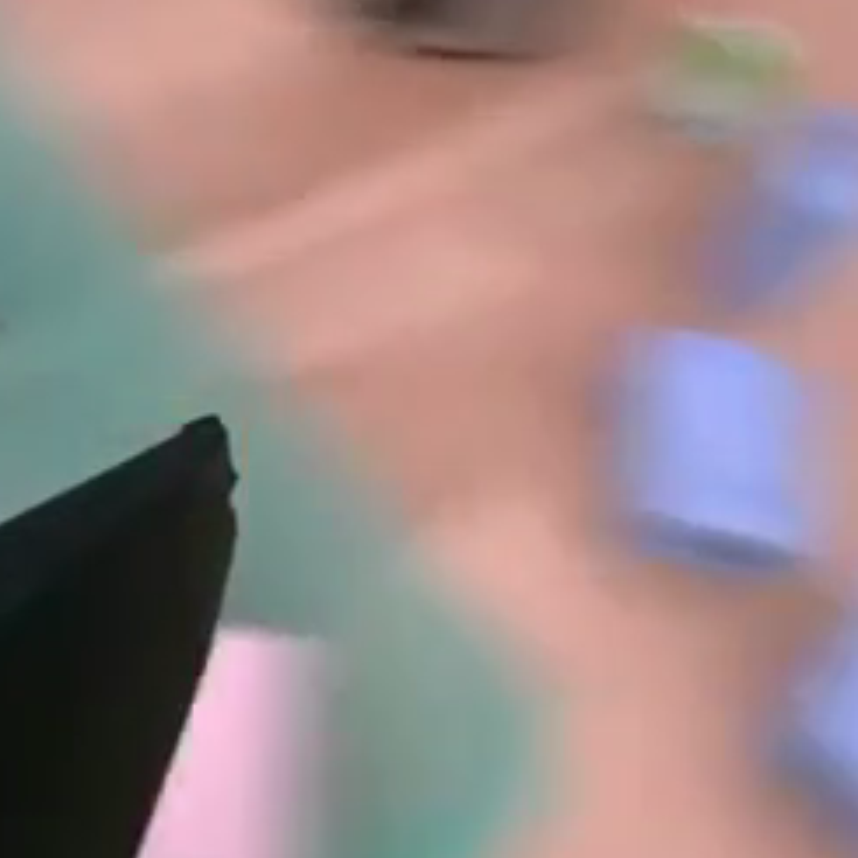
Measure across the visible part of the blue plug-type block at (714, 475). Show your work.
Actual size ~ 5.8 cm
Opposite edges: (714, 337), (714, 565)
Size in pixels = 565 - 337 = 228 px
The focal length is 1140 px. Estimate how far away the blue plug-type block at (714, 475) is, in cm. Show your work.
Distance = focal length * actual size / size in pixels = 1140 * 5.8 / 228 = 29.0 cm
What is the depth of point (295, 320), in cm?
28.4
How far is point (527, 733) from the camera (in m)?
0.250
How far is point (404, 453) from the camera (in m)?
0.276
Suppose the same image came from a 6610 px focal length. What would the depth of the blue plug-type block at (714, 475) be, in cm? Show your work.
Distance = focal length * actual size / size in pixels = 6610 * 5.8 / 228 = 168.1 cm
